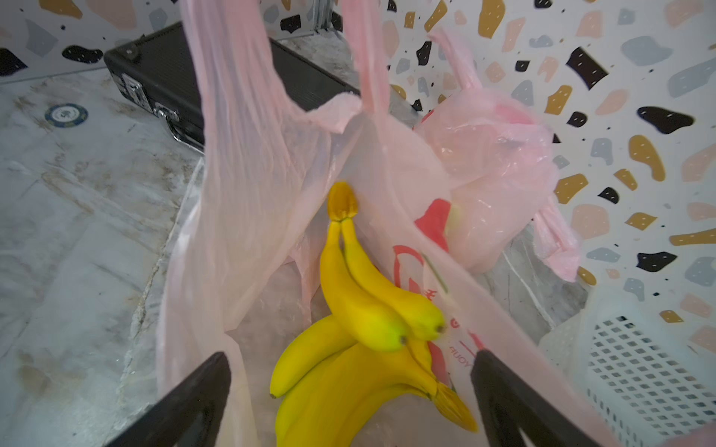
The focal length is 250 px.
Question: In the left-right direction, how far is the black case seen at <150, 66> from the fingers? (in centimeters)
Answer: 26.4cm left

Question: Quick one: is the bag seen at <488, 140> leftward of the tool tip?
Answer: no

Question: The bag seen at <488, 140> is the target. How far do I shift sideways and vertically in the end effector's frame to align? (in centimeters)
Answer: 14.2cm right and 4.1cm up

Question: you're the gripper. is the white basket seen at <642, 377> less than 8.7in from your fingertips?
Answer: no

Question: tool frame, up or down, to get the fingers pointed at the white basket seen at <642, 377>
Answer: down

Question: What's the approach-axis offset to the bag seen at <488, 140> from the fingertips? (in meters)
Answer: 0.213m

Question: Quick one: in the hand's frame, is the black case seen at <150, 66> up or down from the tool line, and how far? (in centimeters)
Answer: 11.2cm up

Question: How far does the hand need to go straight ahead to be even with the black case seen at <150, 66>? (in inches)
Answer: 12.1in

